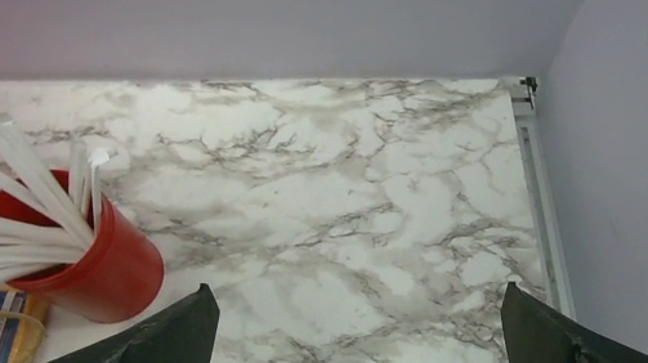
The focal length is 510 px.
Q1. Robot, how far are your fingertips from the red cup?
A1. 16.0 inches away.

